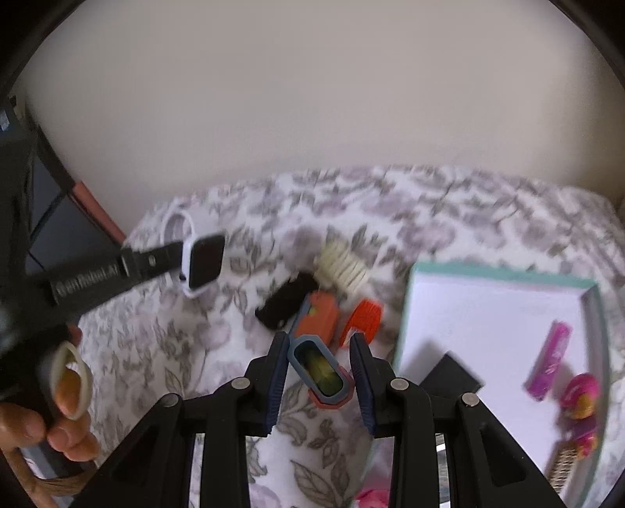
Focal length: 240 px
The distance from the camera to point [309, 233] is 12.7 inches.
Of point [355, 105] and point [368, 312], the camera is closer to point [368, 312].
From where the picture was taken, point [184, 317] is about 12.3 inches away.
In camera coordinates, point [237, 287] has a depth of 12.2 inches.
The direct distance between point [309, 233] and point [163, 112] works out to 20.1 inches.
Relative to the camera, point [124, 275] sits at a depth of 3.6 inches.
